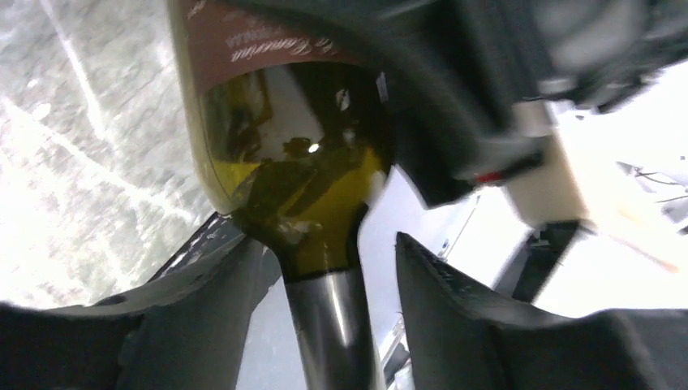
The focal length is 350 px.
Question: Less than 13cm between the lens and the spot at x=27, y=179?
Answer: no

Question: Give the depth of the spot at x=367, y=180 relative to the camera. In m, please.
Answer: 0.098

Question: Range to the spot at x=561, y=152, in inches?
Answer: 3.4

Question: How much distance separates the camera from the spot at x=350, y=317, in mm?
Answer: 103

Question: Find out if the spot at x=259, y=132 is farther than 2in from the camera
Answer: yes

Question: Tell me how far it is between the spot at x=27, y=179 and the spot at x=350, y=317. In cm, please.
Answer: 21.4

